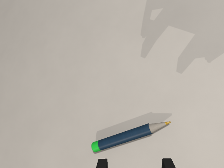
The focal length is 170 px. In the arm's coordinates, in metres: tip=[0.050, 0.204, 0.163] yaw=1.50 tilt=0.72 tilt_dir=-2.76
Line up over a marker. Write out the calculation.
Marker: at (127, 136)
Going straight down, the gripper lands at: (154, 156)
Offset right in the image ≈ -0.031 m
Offset up in the image ≈ 0.023 m
Image right, in the arm's axes = (cos(yaw), sin(yaw)) = (cos(1.50), sin(1.50)) = (0.071, 0.997)
Image up, in the arm's axes = (-sin(yaw), cos(yaw)) = (-0.997, 0.071)
Move = offset right × image right + offset up × image up = -0.031 × (0.071, 0.997) + 0.023 × (-0.997, 0.071) = (-0.025, -0.029) m
Target = tip + move = (0.050, 0.204) + (-0.025, -0.029) = (0.025, 0.175) m
Distance to move = √((-0.025)² + (-0.029)²) = 0.038 m
Already lined up (within 0.02 m)? 0.038 ≥ 0.02, so no
